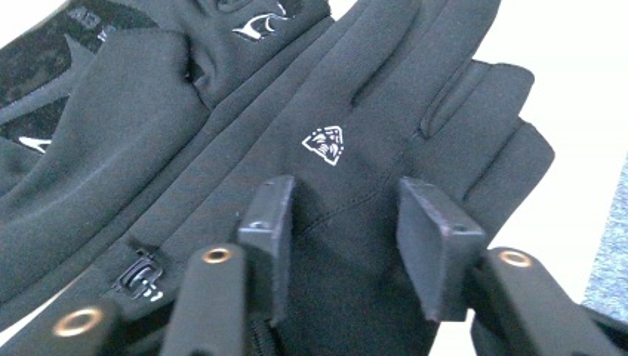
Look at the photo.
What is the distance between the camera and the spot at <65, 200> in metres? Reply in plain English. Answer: 0.090 m.
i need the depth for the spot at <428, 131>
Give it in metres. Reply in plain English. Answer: Close to 0.098 m.
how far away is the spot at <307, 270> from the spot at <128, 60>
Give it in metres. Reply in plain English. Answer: 0.089 m or so.
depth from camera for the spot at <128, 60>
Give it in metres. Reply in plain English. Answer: Close to 0.105 m.
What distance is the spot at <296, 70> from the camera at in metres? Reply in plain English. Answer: Its depth is about 0.106 m.
